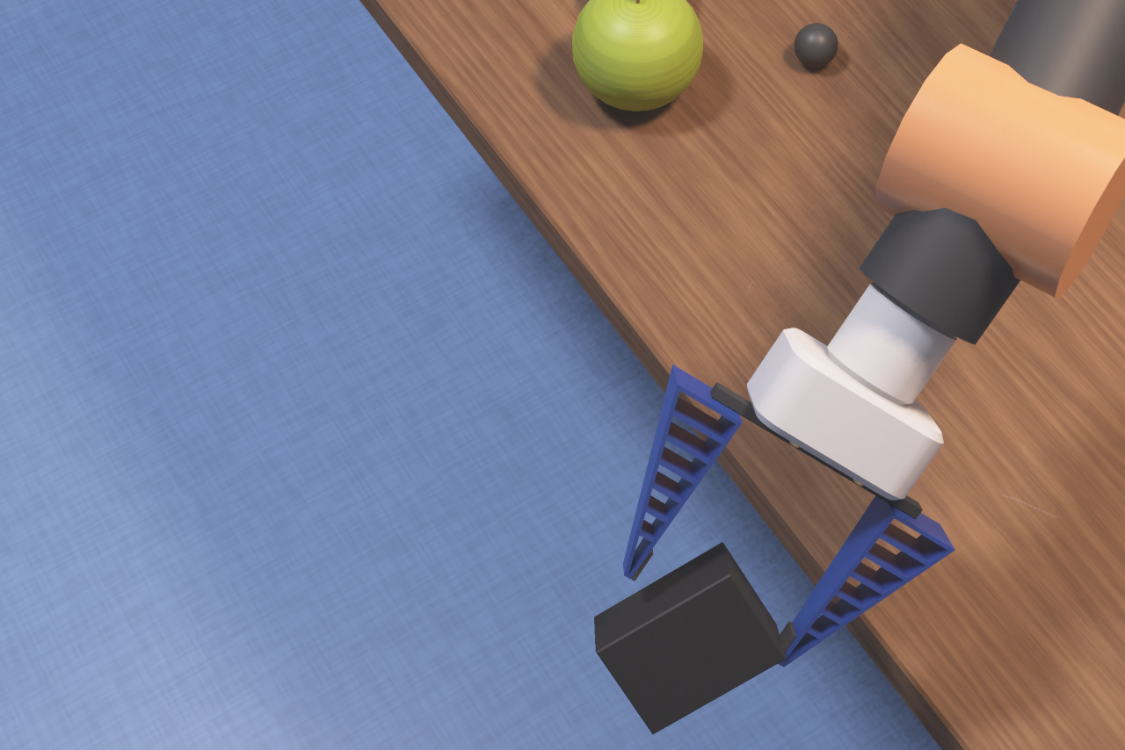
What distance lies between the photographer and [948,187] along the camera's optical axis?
72.3 cm

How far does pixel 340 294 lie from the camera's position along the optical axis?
1.811 m

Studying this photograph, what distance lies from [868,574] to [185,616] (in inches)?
38.13

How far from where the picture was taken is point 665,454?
785 millimetres

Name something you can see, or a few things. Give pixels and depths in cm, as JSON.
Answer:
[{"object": "ball", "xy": [816, 45], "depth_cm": 107.6}]

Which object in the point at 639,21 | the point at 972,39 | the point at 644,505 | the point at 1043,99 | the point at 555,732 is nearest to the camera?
the point at 1043,99

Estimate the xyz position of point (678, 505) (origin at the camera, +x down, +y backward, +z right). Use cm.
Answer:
(5.9, -77.9, 5.2)

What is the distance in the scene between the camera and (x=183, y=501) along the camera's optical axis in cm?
168.7

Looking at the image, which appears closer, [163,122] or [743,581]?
[743,581]

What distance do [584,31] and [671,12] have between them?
0.054 metres

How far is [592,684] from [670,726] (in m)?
0.080

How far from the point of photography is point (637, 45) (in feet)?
3.361

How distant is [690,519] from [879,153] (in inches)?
26.08

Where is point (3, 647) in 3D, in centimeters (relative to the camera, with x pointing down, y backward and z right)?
(25.4, -161.1, -52.0)

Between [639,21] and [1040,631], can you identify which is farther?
[639,21]

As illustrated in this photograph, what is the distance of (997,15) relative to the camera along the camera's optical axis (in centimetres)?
111.7

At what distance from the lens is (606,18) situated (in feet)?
3.385

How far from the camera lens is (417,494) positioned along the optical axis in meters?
1.682
